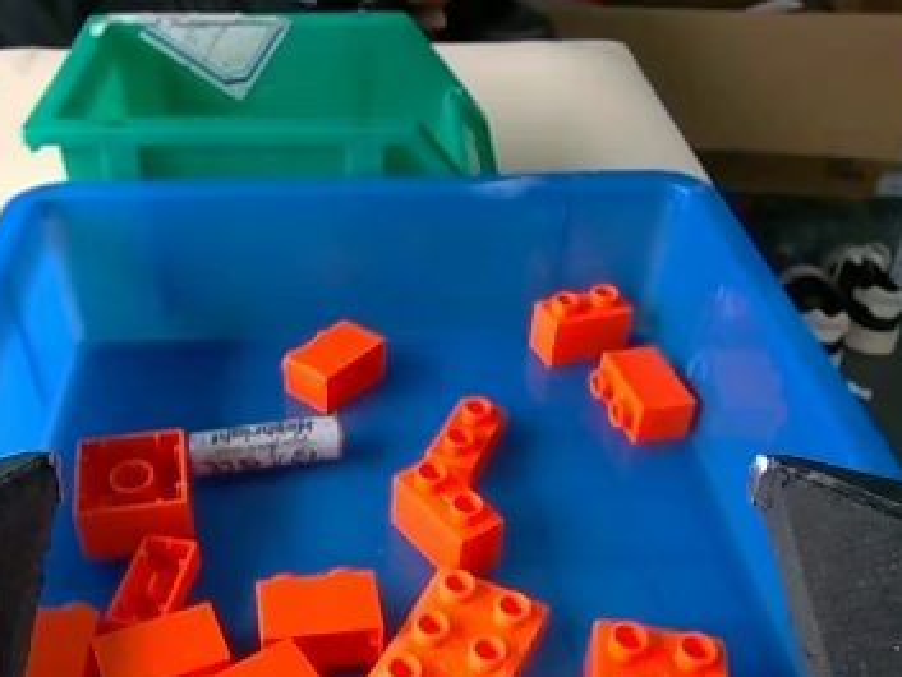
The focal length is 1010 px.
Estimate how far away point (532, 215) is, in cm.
34.3
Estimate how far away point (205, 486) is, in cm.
29.7
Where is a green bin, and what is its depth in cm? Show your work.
Pixel: (159, 98)
Endpoints: (41, 99), (468, 94)
Size in the image = sqrt((468 - 41)^2 + (99 - 94)^2) = 427 px
Real size: about 17.4 cm
Depth = focal length * real size / size in the image = 1010 * 17.4 / 427 = 41.2 cm
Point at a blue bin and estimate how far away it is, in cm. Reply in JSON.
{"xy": [121, 305], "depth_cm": 35.1}
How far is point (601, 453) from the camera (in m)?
0.31
